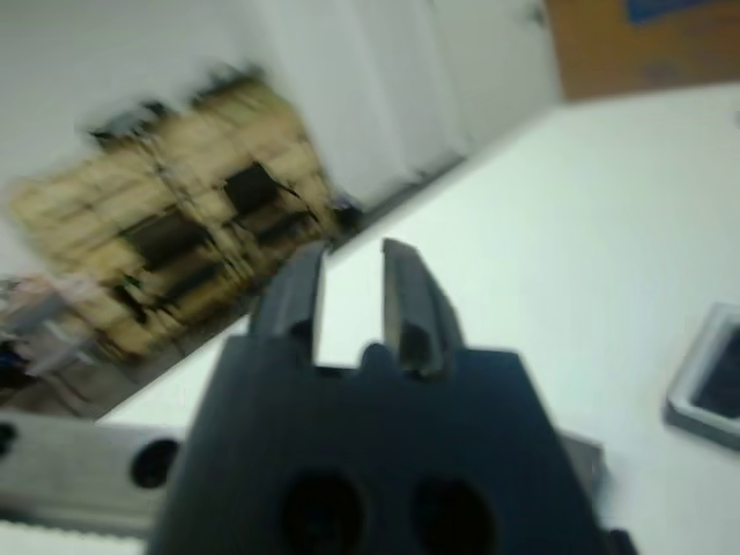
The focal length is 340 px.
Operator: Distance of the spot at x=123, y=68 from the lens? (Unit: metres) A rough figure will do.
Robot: About 2.6 meters
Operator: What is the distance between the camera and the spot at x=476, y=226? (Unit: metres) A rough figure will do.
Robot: About 0.6 meters
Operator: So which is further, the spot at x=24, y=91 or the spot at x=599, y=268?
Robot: The spot at x=24, y=91
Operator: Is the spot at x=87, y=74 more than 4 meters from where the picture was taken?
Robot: No
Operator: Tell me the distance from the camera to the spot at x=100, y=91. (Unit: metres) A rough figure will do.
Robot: About 2.6 meters
